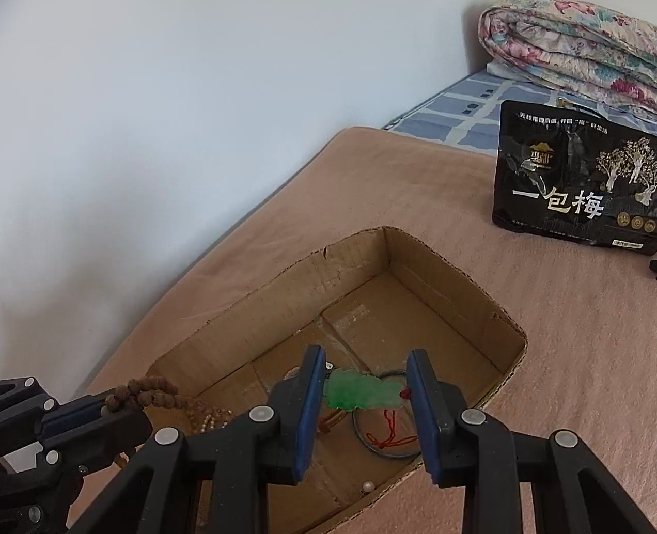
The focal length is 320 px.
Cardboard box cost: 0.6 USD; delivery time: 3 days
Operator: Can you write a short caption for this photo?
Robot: A robot gripper holds a translucent green object over an open cardboard box on a bed.
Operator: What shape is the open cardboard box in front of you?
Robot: The cardboard box is rectangular.
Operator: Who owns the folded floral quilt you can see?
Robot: I can't tell from the photo.
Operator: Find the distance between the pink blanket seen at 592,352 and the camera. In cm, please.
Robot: 20.3
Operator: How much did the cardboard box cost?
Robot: 0.6 USD
